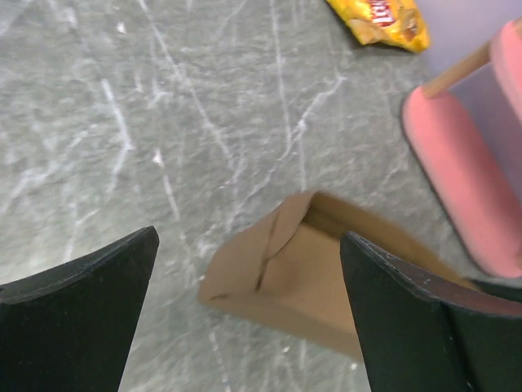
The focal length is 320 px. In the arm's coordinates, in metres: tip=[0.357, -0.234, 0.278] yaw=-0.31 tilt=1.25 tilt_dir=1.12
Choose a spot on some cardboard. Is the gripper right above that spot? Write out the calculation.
Cardboard: pixel (276, 275)
Spot straight below the gripper: (165, 279)
Gap right in the picture ≈ 0.050 m
Gap up in the picture ≈ -0.010 m
Picture right, in the arm's axes = (cos(yaw), sin(yaw)) = (cos(-0.31), sin(-0.31)) = (0.952, -0.305)
Picture up, in the arm's axes = (-sin(yaw), cos(yaw)) = (0.305, 0.952)
Move = gap right × picture right + gap up × picture up = 0.050 × (0.952, -0.305) + (-0.010) × (0.305, 0.952) = (0.045, -0.025) m
Goal = tip + move = (0.357, -0.234) + (0.045, -0.025) = (0.402, -0.259) m
Distance to move = √(0.045² + (-0.025)²) = 0.051 m
Lined up (within 0.02 m)? 0.051 ≥ 0.02, so no
